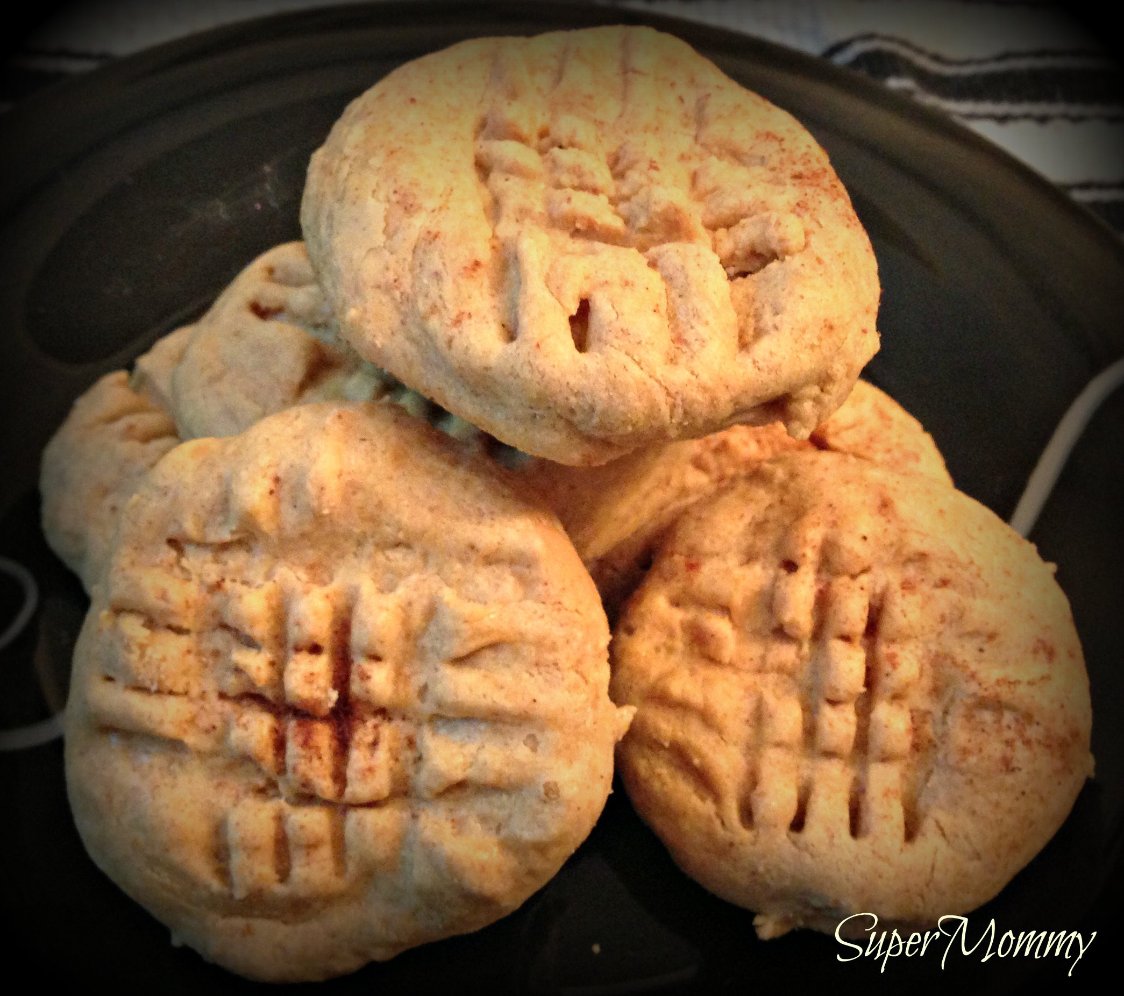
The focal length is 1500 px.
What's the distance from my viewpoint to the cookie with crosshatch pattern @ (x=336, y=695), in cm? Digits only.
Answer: 16
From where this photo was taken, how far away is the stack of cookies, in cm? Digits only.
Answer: 17
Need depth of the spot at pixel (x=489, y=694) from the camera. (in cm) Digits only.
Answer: 16
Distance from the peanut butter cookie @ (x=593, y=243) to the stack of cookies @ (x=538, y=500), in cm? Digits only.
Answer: 3
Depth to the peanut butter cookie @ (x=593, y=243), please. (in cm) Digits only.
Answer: 16
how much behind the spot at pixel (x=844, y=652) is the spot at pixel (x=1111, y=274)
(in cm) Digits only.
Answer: 5
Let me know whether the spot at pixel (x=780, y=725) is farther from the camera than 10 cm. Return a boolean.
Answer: true
